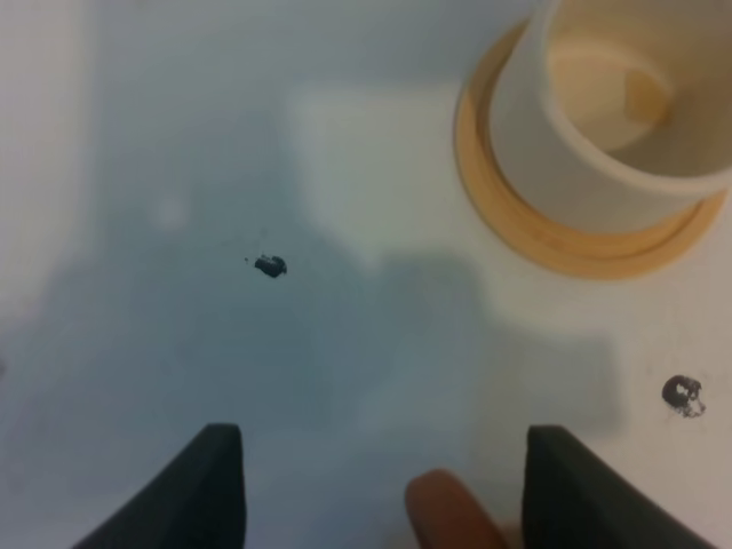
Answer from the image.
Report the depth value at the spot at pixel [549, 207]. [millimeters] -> 170 mm from the camera.
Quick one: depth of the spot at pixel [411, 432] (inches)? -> 6.7 in, roughly.
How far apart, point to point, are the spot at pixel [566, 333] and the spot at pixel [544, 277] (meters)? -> Close to 0.015 m.
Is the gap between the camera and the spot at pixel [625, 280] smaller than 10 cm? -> nope
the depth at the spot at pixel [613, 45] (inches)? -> Maybe 7.1 in.
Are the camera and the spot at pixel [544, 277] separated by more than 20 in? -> nope
